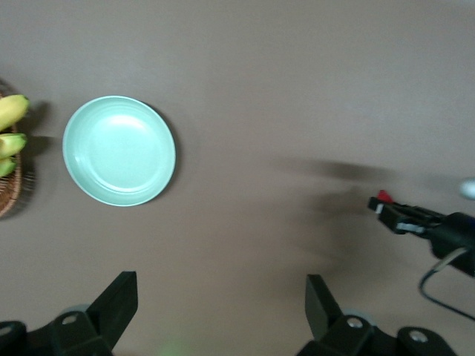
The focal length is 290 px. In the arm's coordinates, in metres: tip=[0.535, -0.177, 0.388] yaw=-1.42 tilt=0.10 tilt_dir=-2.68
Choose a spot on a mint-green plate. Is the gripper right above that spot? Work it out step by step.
Mint-green plate: at (119, 153)
Spot straight below the gripper: (228, 176)
Offset right in the picture ≈ -0.201 m
Offset up in the picture ≈ 0.048 m
Picture right, in the arm's axes = (cos(yaw), sin(yaw)) = (cos(-1.42), sin(-1.42)) = (0.150, -0.989)
Picture up, in the arm's axes = (-sin(yaw), cos(yaw)) = (0.989, 0.150)
Move = offset right · picture right + offset up · picture up = -0.201 · (0.150, -0.989) + 0.048 · (0.989, 0.150) = (0.017, 0.206) m
Goal = tip + move = (0.535, -0.177) + (0.017, 0.206) = (0.552, 0.029) m
Length of the move = √(0.017² + 0.206²) = 0.207 m
Lined up (within 0.02 m)? 0.207 ≥ 0.02, so no
